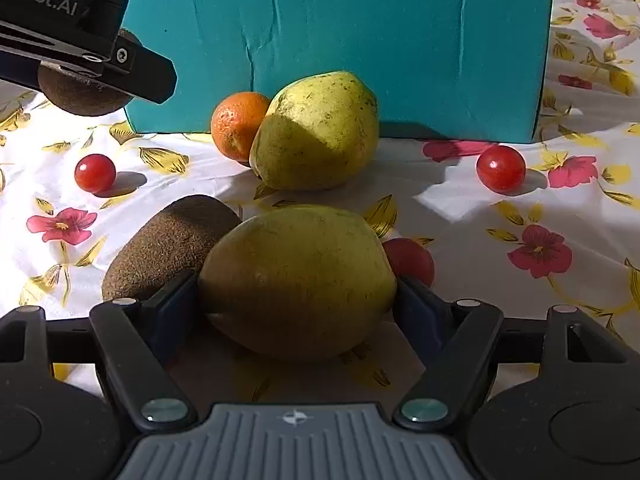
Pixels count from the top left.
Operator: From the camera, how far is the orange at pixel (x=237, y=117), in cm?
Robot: roughly 24.6 cm
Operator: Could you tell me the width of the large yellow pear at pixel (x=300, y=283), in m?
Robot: roughly 0.054 m
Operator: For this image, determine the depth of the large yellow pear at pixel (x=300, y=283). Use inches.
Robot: roughly 4.4 in
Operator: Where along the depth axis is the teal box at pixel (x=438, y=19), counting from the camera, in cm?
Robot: roughly 21.9 cm
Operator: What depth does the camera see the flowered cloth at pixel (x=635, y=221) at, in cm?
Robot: roughly 18.5 cm
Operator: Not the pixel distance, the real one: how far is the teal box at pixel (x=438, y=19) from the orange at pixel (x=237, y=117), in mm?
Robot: roughly 124 mm
